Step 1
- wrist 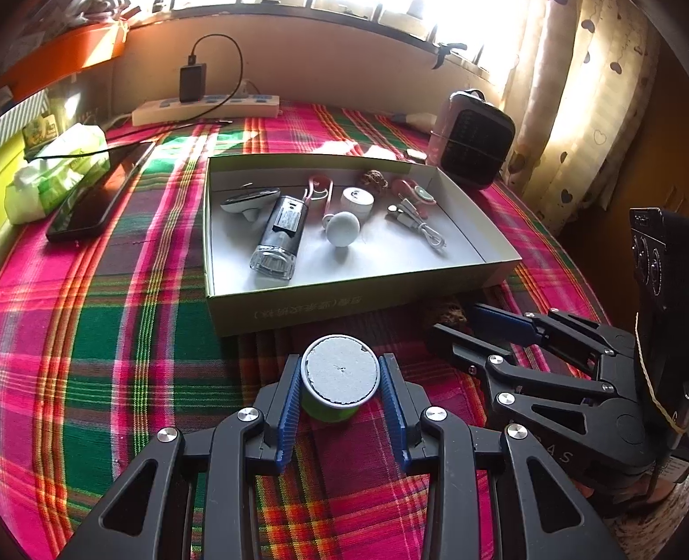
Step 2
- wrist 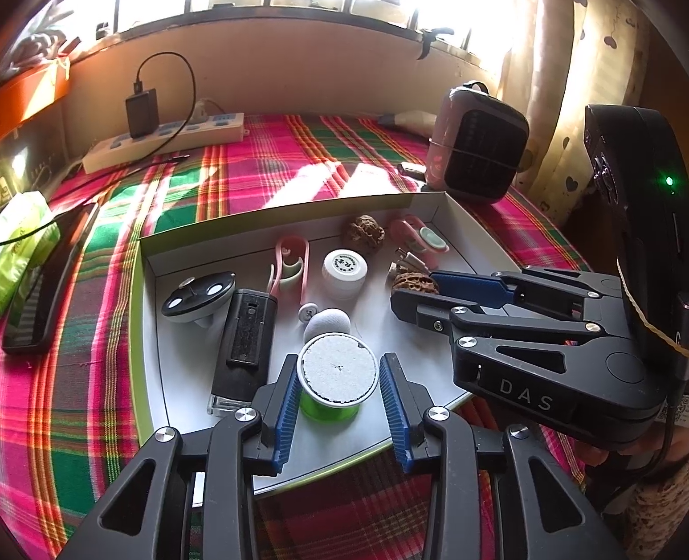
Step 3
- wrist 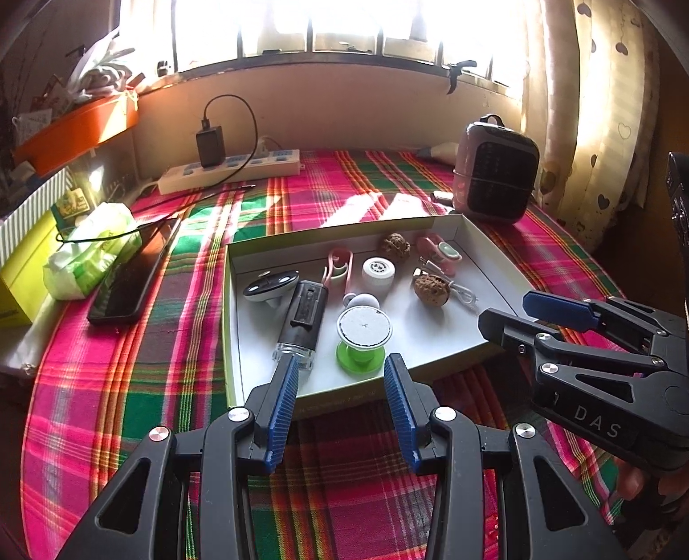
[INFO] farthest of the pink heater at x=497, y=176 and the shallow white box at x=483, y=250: The pink heater.
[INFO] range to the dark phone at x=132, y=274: 9.3 in.
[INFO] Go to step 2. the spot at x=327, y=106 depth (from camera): 17.6 in.
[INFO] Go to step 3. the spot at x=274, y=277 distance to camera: 8.5 in.
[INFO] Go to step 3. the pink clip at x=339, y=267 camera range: 9.4 in.
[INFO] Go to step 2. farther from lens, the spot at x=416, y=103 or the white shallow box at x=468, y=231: The spot at x=416, y=103.
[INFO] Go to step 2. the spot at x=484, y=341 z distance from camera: 3.5 in.
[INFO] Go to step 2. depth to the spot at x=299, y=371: 4.0 in.
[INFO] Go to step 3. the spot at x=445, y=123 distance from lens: 20.6 in.
